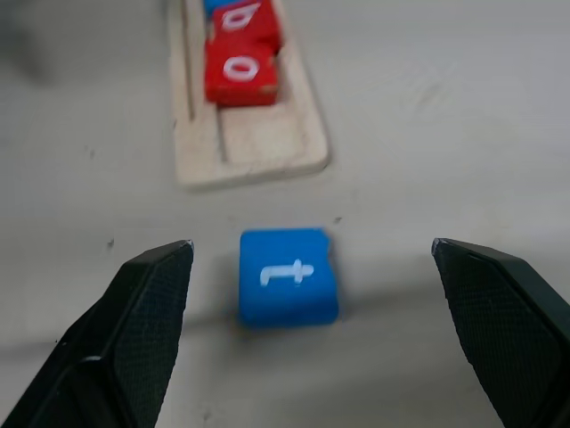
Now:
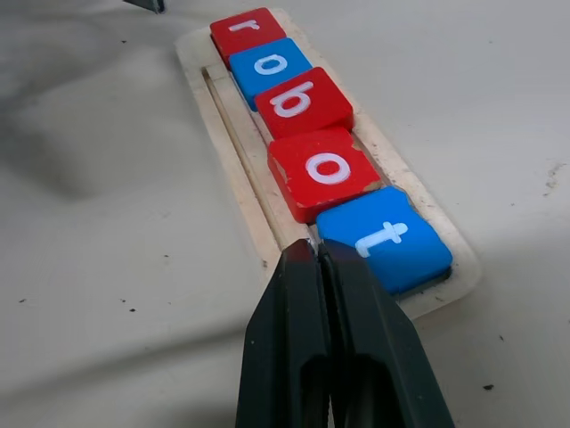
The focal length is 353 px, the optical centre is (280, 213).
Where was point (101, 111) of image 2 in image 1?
[87, 17]
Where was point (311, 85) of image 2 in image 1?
[257, 6]
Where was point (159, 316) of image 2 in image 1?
[116, 166]
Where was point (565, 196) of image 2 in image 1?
[439, 115]
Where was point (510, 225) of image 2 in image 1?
[392, 129]
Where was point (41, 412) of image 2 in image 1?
[18, 219]
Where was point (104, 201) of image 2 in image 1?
[83, 85]
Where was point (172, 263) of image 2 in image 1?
[131, 132]
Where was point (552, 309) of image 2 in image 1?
[403, 185]
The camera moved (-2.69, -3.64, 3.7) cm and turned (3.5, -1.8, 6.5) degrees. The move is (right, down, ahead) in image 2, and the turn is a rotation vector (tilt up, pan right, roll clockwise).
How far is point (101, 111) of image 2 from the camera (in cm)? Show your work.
Match in image 1: (87, 17)
Lens distortion: small
Corrected for the turn = (87, 17) rotated by (-3.5, 1.8, -6.5) degrees = (88, 68)
Parallax in y = 68 - 111 = -43 px
Pixels from centre = 68 - 213 = -145 px
Depth = (focal length · move down - pixels from centre · move ahead) / parallax = (353 · (-3.64) - (-145) · 3.7) / (-43) = (-1284.92 - (-536.5)) / (-43) = -748.42 / (-43) = 17.4 cm
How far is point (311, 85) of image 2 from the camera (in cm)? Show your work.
Match in image 1: (257, 6)
Lens distortion: small
Corrected for the turn = (257, 6) rotated by (-3.5, 1.8, -6.5) degrees = (247, 38)
Parallax in x = 247 - 311 = -64 px
Pixels from centre = 247 - 280 = -33 px
Depth = (focal length · move right - pixels from centre · move ahead) / parallax = (353 · (-2.69) - (-33) · 3.7) / (-64) = (-949.57 - (-122.1)) / (-64) = -827.47 / (-64) = 12.9 cm
